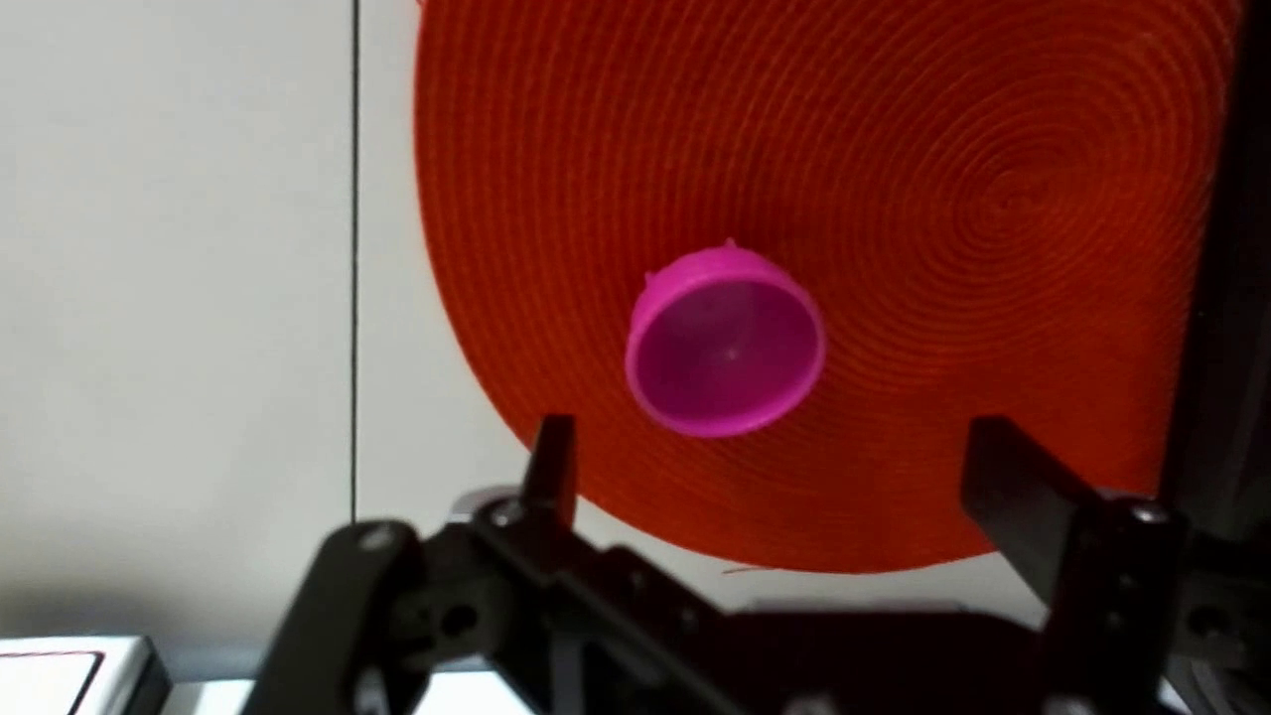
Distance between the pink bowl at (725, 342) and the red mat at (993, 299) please 98 millimeters
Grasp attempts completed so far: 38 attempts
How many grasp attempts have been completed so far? 38 attempts
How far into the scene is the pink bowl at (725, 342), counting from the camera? 235 millimeters
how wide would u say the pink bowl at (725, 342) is 59 millimeters
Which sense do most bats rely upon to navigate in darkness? Most bats rely upon hearing, using the echoes of their own calls to navigate.
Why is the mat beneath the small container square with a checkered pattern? The mat is not square or checkered; it has a curved edge and a pattern of concentric rings.
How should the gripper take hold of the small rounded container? It should grasp the container gently by its rim or sides so that it neither slips nor deforms.
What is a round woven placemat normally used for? Protecting a table beneath dishes
